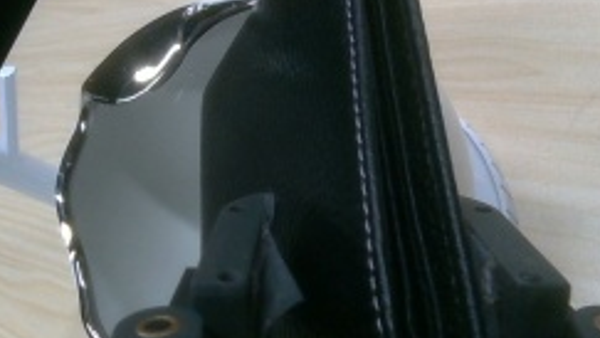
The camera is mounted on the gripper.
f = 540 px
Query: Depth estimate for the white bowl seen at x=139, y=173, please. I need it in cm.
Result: Around 20.3cm.
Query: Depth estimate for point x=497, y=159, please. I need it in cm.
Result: Around 21.8cm.
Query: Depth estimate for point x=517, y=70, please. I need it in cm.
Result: Around 22.9cm.
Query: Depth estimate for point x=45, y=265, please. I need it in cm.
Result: Around 35.4cm.
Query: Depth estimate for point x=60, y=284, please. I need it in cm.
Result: Around 33.8cm.
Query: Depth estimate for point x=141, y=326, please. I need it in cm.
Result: Around 7.0cm.
